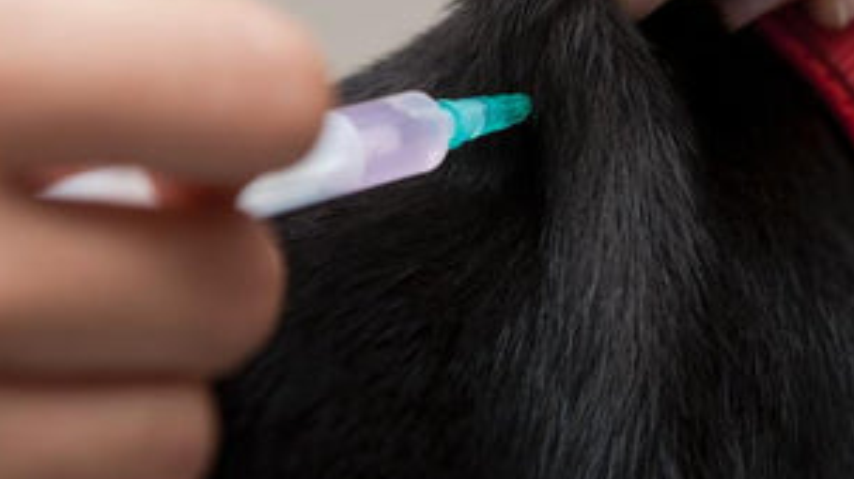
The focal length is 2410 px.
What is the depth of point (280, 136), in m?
0.34
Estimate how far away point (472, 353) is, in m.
0.43
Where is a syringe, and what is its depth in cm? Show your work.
Pixel: (339, 150)
Opposite edges: (46, 195), (531, 111)
Apparent span = √((531 - 46)² + (195 - 111)²) = 492 px
True span ≈ 8.1 cm
Distance from the camera = focal length × true span / apparent span = 2410 × 8.1 / 492 = 39.7 cm
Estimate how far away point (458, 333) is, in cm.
43.1
